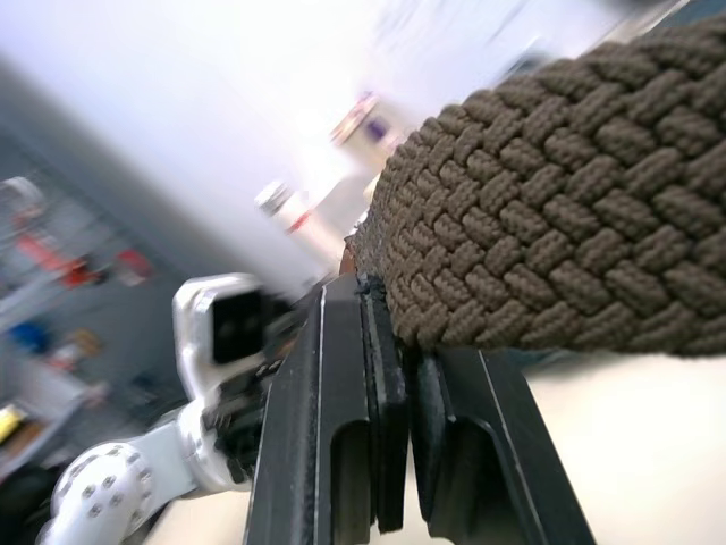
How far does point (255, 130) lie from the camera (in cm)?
85.5

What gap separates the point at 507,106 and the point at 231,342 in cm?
19.9

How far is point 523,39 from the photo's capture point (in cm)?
61.8

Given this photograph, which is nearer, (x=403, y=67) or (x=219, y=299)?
(x=219, y=299)

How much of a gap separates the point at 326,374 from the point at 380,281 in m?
0.021

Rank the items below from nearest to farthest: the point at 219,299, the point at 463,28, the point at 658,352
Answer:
the point at 658,352, the point at 219,299, the point at 463,28

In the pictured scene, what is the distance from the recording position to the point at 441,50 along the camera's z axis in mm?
671

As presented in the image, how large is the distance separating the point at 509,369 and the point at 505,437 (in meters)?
0.012

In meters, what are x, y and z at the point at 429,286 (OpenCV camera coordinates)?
(0.009, 0.003, 0.063)

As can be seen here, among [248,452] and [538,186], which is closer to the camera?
[538,186]

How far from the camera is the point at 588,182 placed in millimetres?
55

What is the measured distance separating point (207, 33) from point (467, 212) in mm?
882

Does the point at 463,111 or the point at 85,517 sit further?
the point at 85,517

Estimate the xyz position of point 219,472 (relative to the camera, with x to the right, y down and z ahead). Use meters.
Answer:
(-0.082, 0.119, 0.253)

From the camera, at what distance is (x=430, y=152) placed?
0.066 m

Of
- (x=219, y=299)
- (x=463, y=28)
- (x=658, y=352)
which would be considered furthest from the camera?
(x=463, y=28)

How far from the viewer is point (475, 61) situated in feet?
2.162

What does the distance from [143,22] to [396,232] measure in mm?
947

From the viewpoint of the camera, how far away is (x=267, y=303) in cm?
23.2

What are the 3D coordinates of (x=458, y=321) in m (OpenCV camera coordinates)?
(0.013, 0.007, 0.059)

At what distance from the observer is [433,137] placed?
65 millimetres

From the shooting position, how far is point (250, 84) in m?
0.812

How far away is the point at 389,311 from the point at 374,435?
0.019 m
